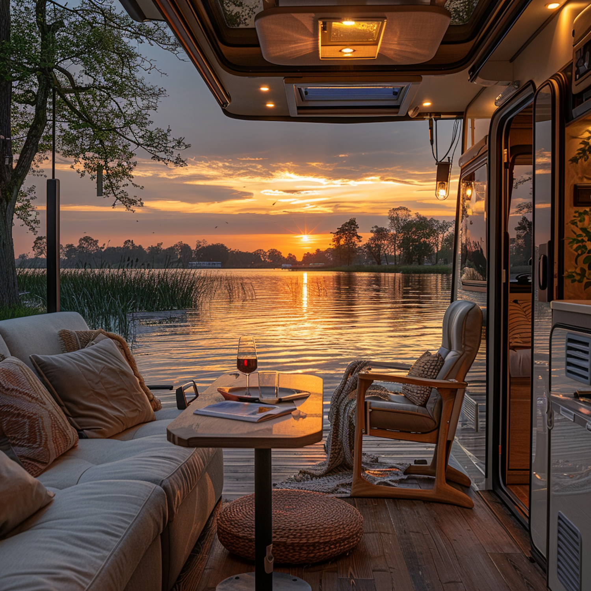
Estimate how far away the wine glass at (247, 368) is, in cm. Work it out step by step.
Endpoints: (247, 336), (247, 395)
True span ~ 21.7 cm
Span in pixels = 395 - 336 = 59 px
Focal length ~ 520 px
Distance from the camera = focal length * true span / span in pixels = 520 * 21.7 / 59 = 191.3 cm
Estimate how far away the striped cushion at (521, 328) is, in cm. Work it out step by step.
Endpoints: (515, 299), (515, 350)
True span ~ 27.5 cm
Span in pixels = 350 - 299 = 51 px
Distance from the camera = focal length * true span / span in pixels = 520 * 27.5 / 51 = 280.4 cm
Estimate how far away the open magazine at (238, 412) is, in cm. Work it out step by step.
Endpoints: (194, 413), (296, 409)
True span ~ 32.1 cm
Span in pixels = sqrt((296 - 194)**2 + (413 - 409)**2) = 102 px
Distance from the camera = focal length * true span / span in pixels = 520 * 32.1 / 102 = 163.6 cm
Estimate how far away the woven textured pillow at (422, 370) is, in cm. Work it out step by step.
Endpoints: (437, 352), (415, 404)
True span ~ 31.9 cm
Span in pixels = sqrt((437 - 415)**2 + (404 - 352)**2) = 56 px
Distance from the camera = focal length * true span / span in pixels = 520 * 31.9 / 56 = 296.2 cm
